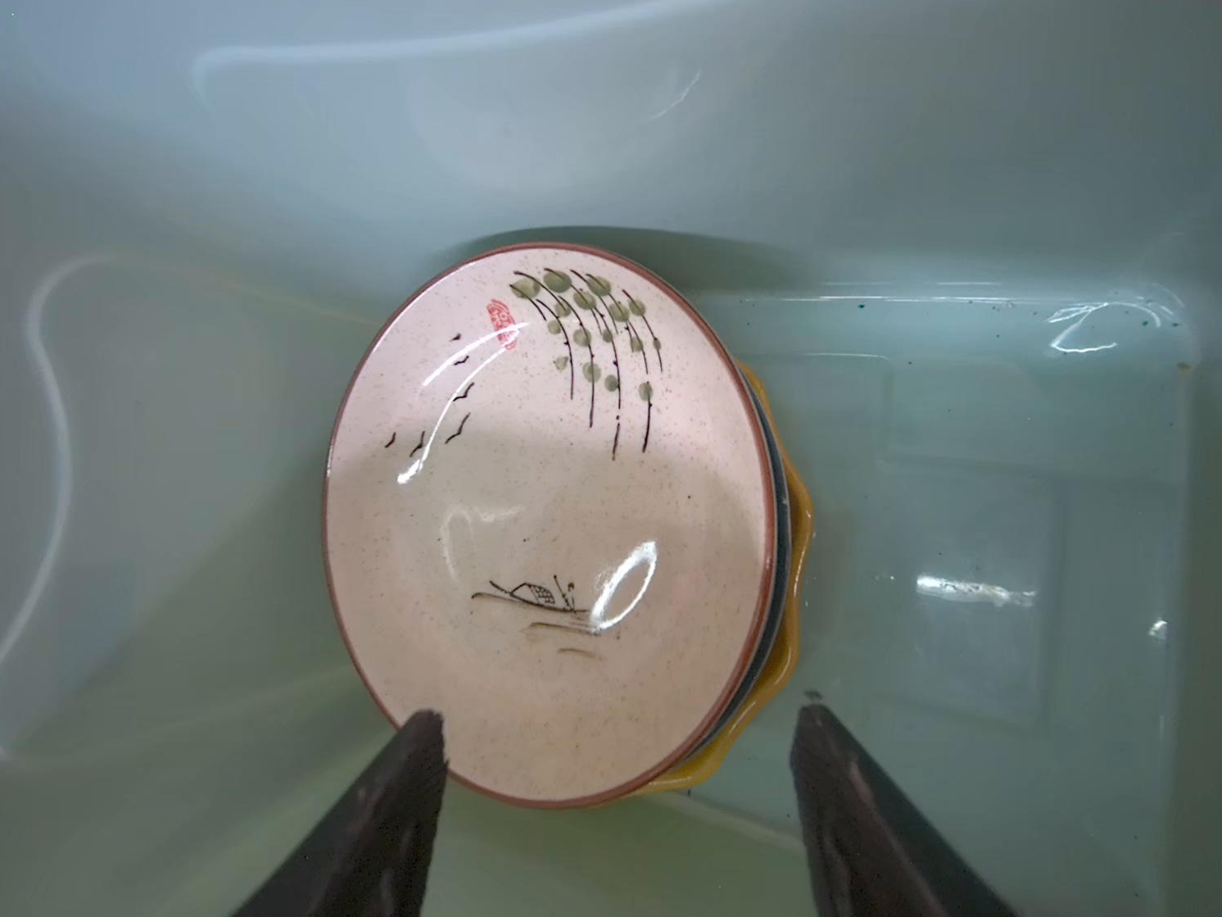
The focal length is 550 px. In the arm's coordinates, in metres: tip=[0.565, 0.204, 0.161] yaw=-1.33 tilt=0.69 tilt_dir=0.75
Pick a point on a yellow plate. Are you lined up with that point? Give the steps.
Yellow plate: pixel (791, 652)
Spot straight below the gripper: (709, 629)
Offset right in the picture ≈ 0.022 m
Offset up in the picture ≈ -0.012 m
Picture right, in the arm's axes = (cos(yaw), sin(yaw)) = (cos(-1.33), sin(-1.33)) = (0.238, -0.971)
Picture up, in the arm's axes = (-sin(yaw), cos(yaw)) = (0.971, 0.238)
Move = offset right × picture right + offset up × picture up = 0.022 × (0.238, -0.971) + (-0.012) × (0.971, 0.238) = (-0.006, -0.024) m
New position = tip + move = (0.565, 0.204) + (-0.006, -0.024) = (0.559, 0.180) m
Length of the move = √((-0.006)² + (-0.024)²) = 0.025 m
Lined up (within 0.02 m)? 0.025 ≥ 0.02, so no
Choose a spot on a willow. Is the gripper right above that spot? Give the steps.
Willow: pixel (545, 517)
Spot straight below the gripper: (709, 629)
Offset right in the picture ≈ -0.068 m
Offset up in the picture ≈ 0.031 m
Picture right, in the arm's axes = (cos(yaw), sin(yaw)) = (cos(-1.33), sin(-1.33)) = (0.238, -0.971)
Picture up, in the arm's axes = (-sin(yaw), cos(yaw)) = (0.971, 0.238)
Move = offset right × picture right + offset up × picture up = -0.068 × (0.238, -0.971) + 0.031 × (0.971, 0.238) = (0.014, 0.073) m
New position = tip + move = (0.565, 0.204) + (0.014, 0.073) = (0.579, 0.277) m
Length of the move = √(0.014² + 0.073²) = 0.074 m
Lined up (within 0.02 m)? 0.074 ≥ 0.02, so no
